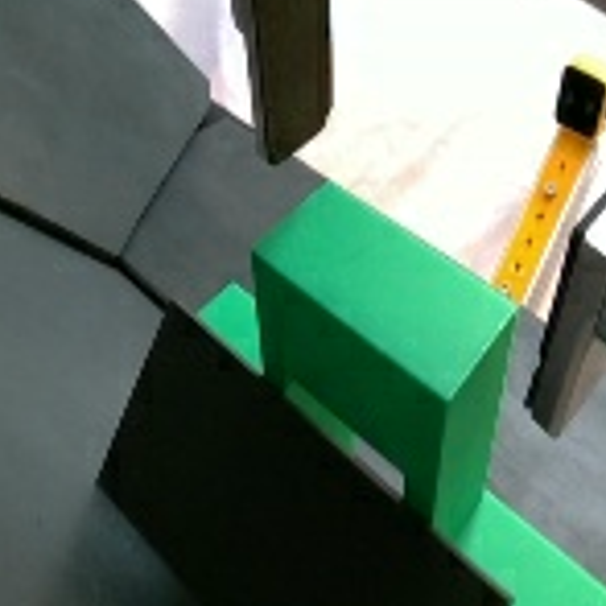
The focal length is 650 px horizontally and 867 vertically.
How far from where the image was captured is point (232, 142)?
659 mm

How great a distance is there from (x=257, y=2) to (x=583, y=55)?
48.0 centimetres

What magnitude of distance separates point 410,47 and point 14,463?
0.577 meters

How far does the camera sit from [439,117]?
65.6 cm

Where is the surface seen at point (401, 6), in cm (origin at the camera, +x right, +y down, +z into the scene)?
(10.5, -23.2, 68.9)

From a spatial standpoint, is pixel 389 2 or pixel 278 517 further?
pixel 389 2

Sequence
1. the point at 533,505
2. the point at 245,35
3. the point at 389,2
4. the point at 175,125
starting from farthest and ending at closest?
the point at 389,2
the point at 175,125
the point at 533,505
the point at 245,35

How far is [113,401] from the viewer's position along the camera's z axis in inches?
10.74

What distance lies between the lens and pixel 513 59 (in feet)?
2.068

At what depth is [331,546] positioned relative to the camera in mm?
162

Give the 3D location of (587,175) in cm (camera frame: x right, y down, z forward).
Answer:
(26.0, -8.8, 57.5)

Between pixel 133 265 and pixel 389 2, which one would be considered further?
pixel 389 2

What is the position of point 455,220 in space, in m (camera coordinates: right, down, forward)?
(0.155, -0.062, 0.649)

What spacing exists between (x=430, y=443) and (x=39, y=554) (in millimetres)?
93

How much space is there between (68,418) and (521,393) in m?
0.325

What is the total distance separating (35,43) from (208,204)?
16.2 cm

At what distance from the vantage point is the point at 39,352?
27.0cm

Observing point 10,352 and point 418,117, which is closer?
point 10,352

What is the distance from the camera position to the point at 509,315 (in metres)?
0.147

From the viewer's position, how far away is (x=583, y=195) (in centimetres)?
57.6

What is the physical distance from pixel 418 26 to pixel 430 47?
2.3 cm

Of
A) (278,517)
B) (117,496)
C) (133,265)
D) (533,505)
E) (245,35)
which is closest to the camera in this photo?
(245,35)

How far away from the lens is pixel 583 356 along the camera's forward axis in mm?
110
